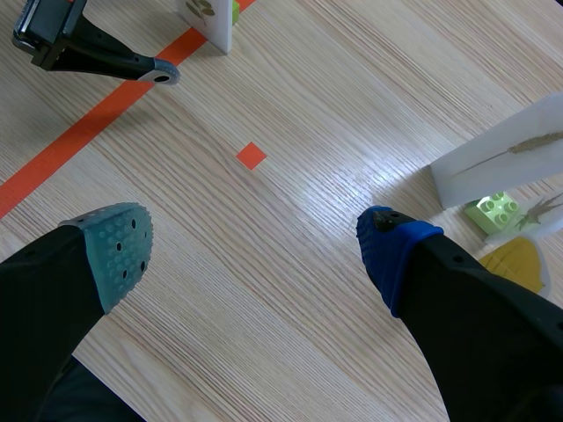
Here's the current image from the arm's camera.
The range from the camera to the point at 508,210 is 31.2 cm.
In this image, the depth of the point at 456,213 is roughly 33.2 cm.
In this image, the depth of the point at 126,374 is roughly 26.0 cm.
The camera's distance to the point at 108,145 comes out to 29.0 cm.
Between the point at 126,374 and the point at 527,331, the distance is 27.9 cm.
